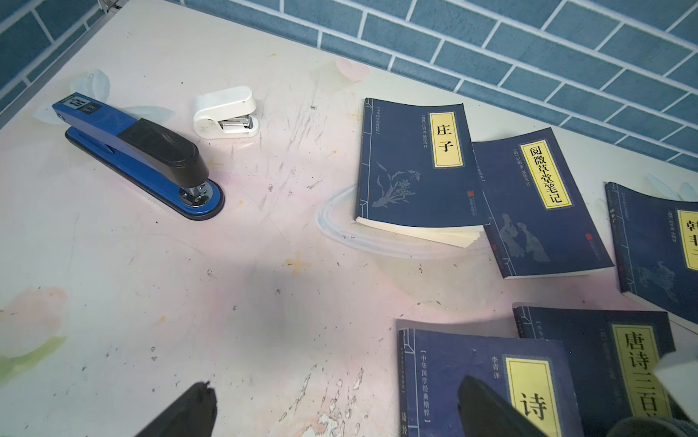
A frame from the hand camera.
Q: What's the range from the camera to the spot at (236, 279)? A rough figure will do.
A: 22 cm.
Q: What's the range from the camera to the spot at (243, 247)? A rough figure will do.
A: 23 cm.
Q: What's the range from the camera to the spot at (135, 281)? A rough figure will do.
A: 20 cm.
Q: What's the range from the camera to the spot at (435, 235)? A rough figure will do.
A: 28 cm.
